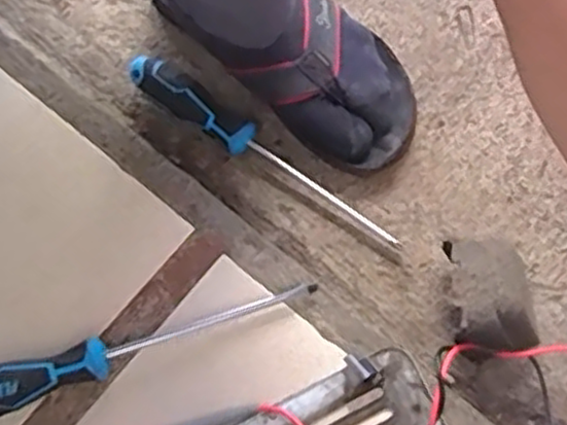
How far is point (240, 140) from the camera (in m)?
0.569
